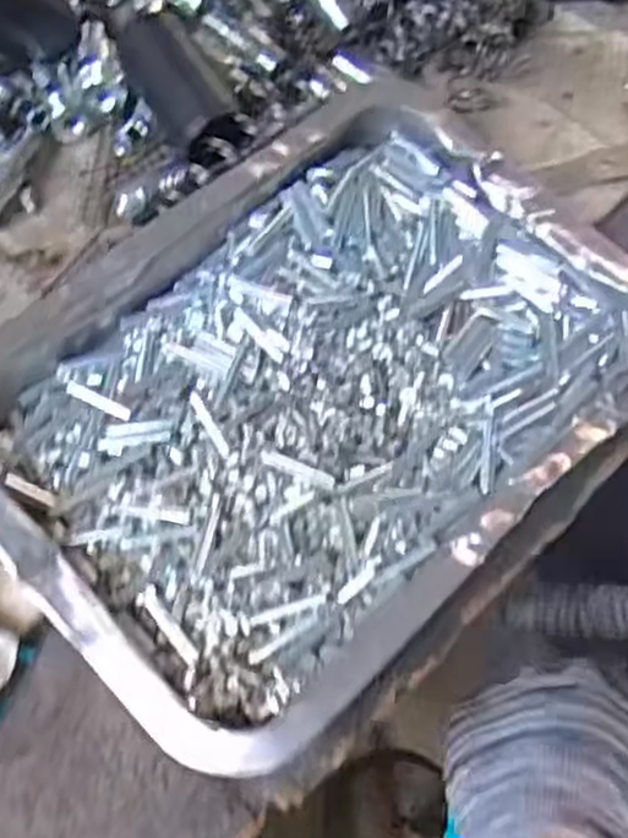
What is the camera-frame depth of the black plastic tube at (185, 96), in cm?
40.5
